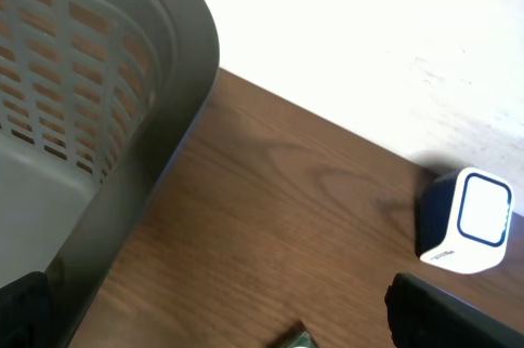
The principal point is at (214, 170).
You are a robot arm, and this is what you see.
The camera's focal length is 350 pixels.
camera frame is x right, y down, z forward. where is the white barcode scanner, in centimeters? (31.6, 4.1, 43.9)
